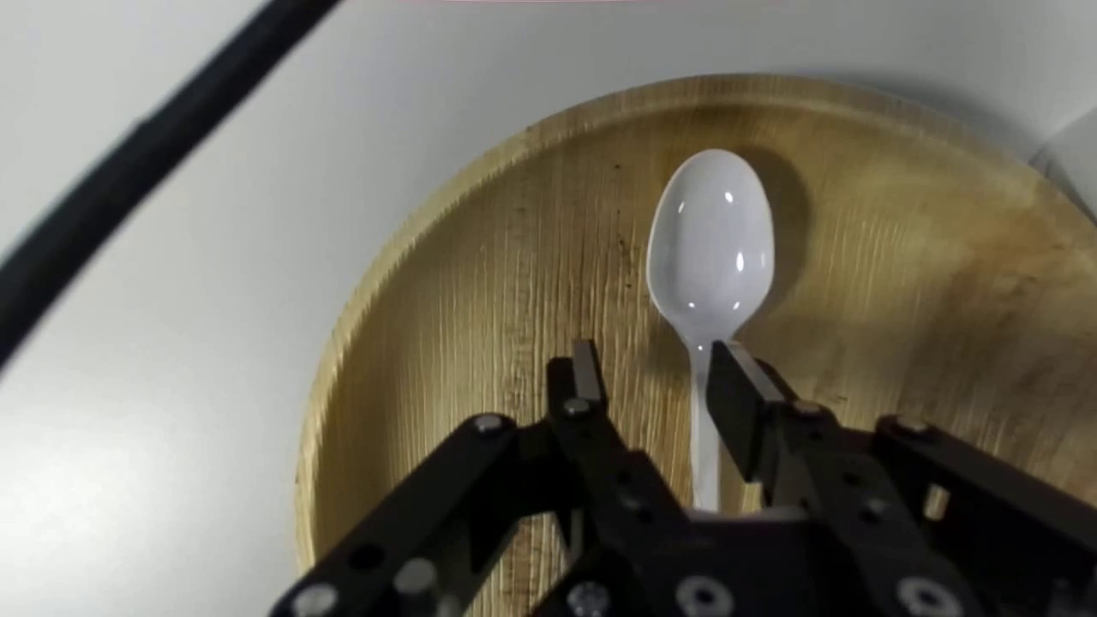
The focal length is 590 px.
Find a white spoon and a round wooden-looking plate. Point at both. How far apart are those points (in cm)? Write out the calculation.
White spoon: at (710, 245), depth: about 17.8 cm
Round wooden-looking plate: at (927, 320), depth: about 18.4 cm
Offset across the image: about 7.3 cm
Depth offset = 18.4 - 17.8 = 0.6 cm
Distance = sqrt(offset across the image^2 + depth offset^2) = sqrt(7.3^2 + 0.6^2) = 7.3 cm
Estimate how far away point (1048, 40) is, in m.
0.183
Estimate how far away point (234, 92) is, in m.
0.212
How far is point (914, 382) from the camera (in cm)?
18.4
